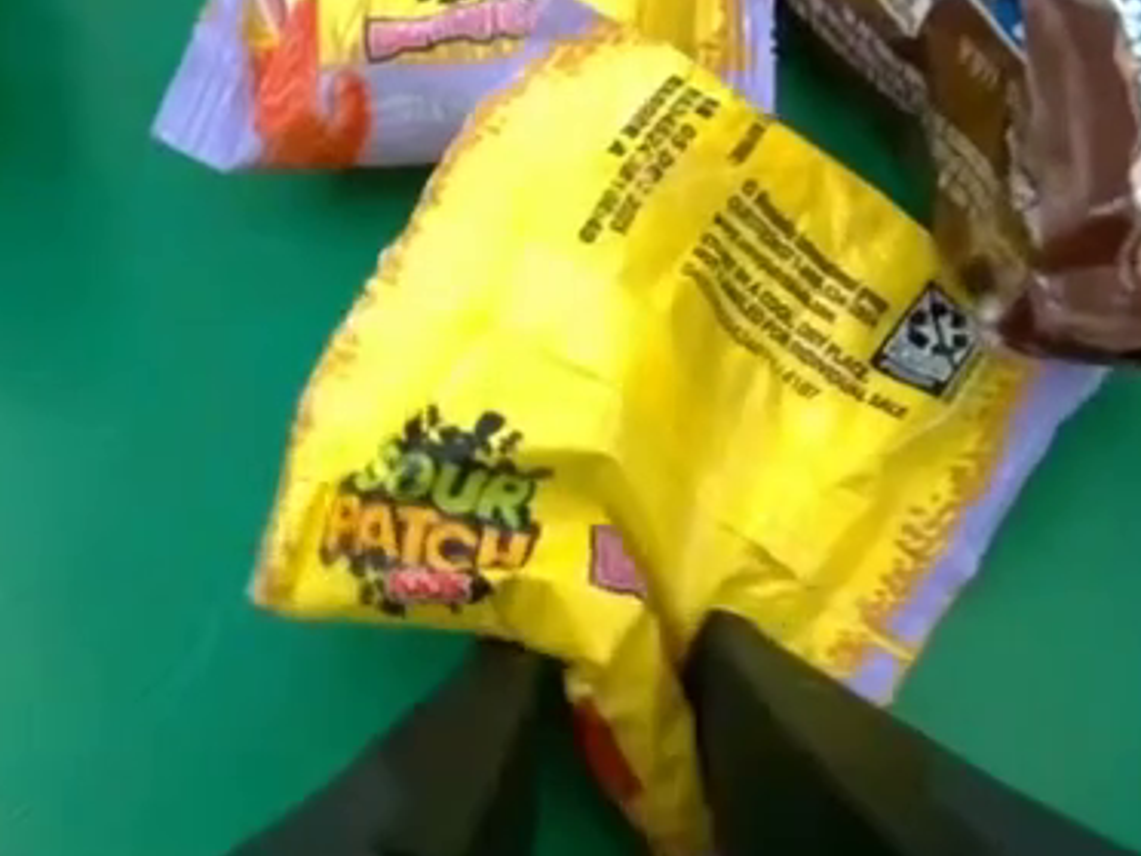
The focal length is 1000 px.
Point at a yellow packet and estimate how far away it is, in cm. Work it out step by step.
Pixel: (664, 409)
Edges: (379, 277), (919, 645)
Size in pixels = √((919 − 379)² + (645 − 277)²) = 653 px
Physical size ≈ 6.4 cm
Depth = focal length × physical size / size in pixels = 1000 × 6.4 / 653 = 9.8 cm
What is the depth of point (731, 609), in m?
0.099
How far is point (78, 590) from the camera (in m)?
0.117
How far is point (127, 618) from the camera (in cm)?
11.5
